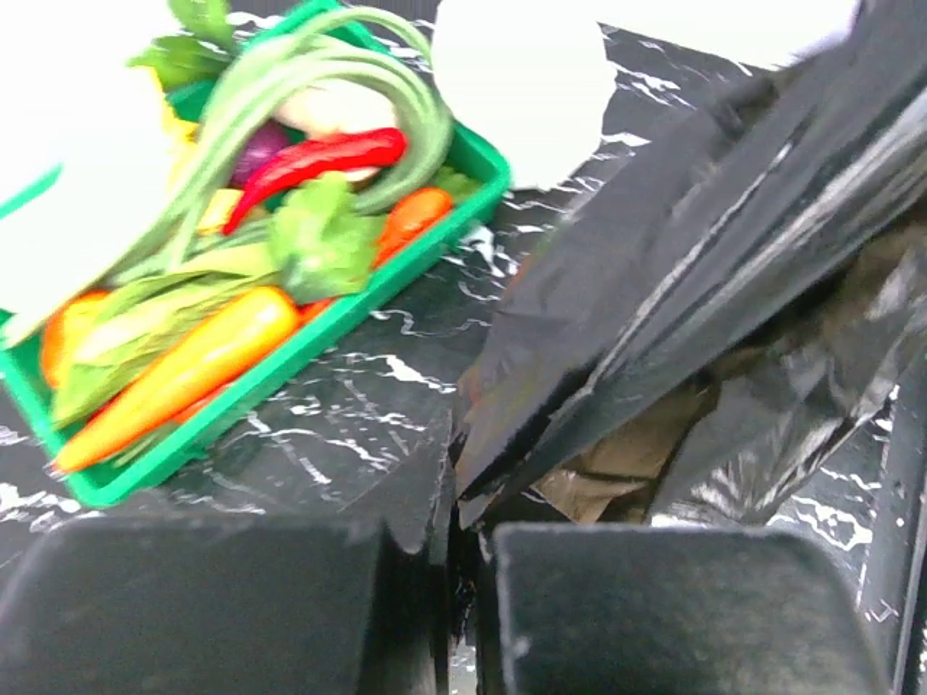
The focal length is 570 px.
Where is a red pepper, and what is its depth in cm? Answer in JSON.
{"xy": [378, 148], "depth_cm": 43.6}
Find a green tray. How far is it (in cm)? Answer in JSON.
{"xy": [102, 485], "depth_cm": 36.9}
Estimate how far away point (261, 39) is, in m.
0.463
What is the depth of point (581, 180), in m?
0.485
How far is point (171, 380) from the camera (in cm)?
36.4
